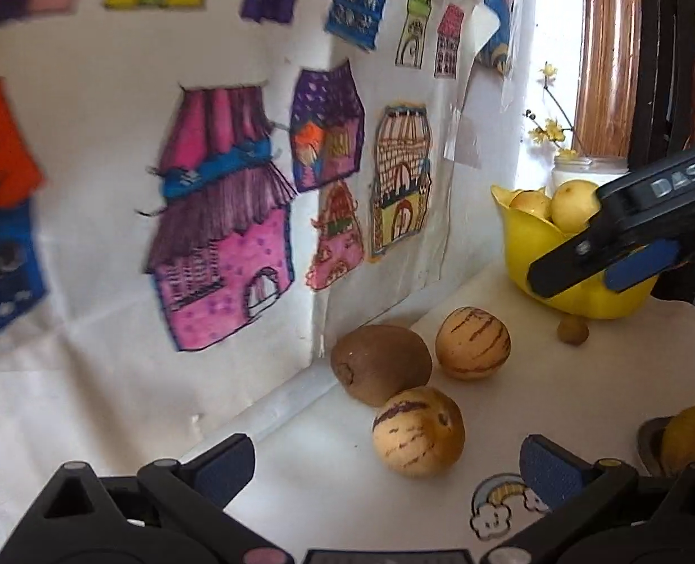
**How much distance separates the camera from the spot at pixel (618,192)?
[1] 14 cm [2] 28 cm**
1

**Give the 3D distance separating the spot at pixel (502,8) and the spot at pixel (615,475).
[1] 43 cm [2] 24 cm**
1

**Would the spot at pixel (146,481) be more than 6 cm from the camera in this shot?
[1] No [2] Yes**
2

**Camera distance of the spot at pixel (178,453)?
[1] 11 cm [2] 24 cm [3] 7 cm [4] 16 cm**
4

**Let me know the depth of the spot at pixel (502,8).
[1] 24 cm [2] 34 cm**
2

